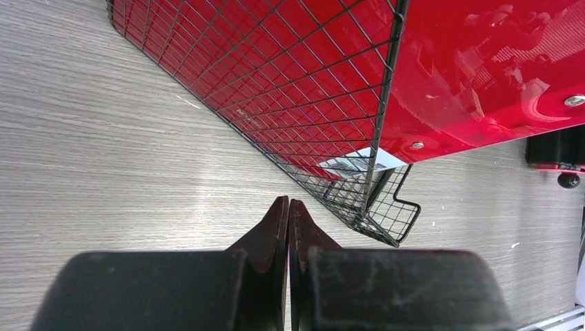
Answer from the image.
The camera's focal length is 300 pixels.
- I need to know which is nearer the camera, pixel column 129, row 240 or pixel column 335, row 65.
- Pixel column 335, row 65.
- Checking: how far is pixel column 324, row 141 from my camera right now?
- 7.7 inches.
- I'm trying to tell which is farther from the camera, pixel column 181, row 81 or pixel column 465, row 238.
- Pixel column 465, row 238.
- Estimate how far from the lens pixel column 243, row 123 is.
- 9.9 inches.
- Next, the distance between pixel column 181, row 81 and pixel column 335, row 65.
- 6.3 inches.
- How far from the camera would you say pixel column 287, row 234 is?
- 3.7 inches.
